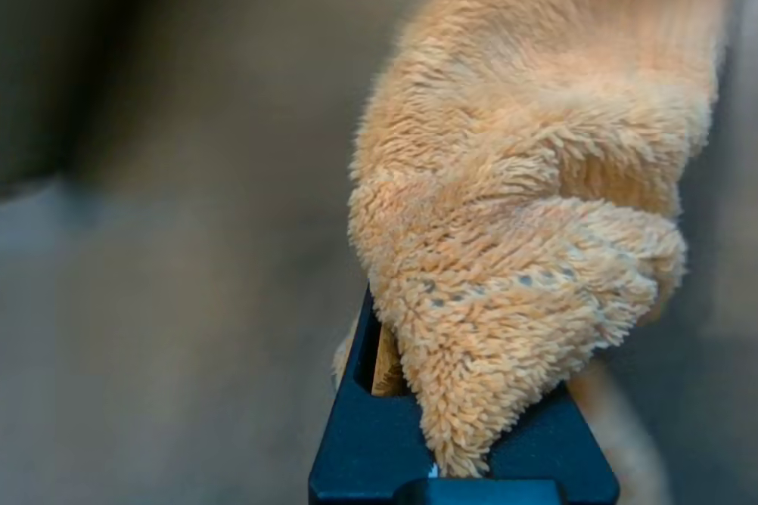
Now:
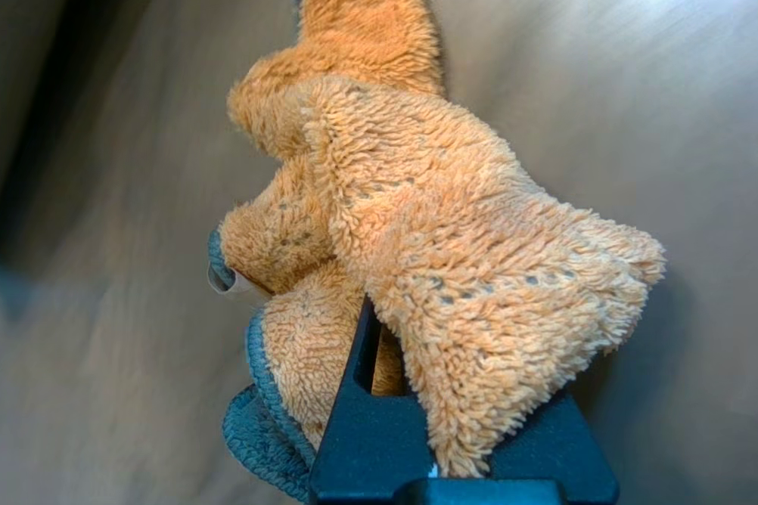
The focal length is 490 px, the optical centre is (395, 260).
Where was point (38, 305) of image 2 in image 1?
[111, 212]
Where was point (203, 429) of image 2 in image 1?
[262, 292]
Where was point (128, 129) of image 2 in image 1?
[190, 44]
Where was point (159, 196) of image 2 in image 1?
[220, 100]
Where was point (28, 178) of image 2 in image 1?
[96, 100]
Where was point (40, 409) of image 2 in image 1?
[116, 302]
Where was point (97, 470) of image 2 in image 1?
[170, 344]
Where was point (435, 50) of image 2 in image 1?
out of view
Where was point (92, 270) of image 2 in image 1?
[160, 173]
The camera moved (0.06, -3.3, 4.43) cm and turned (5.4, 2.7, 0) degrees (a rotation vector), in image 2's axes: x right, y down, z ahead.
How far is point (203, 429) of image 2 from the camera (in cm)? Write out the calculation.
Match in image 1: (262, 292)
Lens distortion: small
Without the rotation = (262, 292) rotated by (-5.4, -2.7, 0) degrees = (235, 340)
Parallax in y = 340 − 429 = -89 px
Pixels from centre = 340 − 260 = 80 px
Depth = (focal length × move down − pixels from centre × move ahead) ÷ parallax = (490 × (-3.3) − 80 × 4.43) ÷ (-89) = (-1617 − 354.4) ÷ (-89) = -1971.4 ÷ (-89) = 22.2 cm
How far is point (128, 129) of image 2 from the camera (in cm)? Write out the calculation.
Match in image 1: (190, 44)
Lens distortion: small
Without the rotation = (190, 44) rotated by (-5.4, -2.7, 0) degrees = (170, 93)
Parallax in x = 170 − 128 = 42 px
Pixels from centre = 170 − 395 = -225 px
Depth = (focal length × move right − pixels from centre × move ahead) ÷ parallax = (490 × 0.06 − (-225) × 4.43) ÷ 42 = (29.4 − (-996.75)) ÷ 42 = 1026.15 ÷ 42 = 24.4 cm
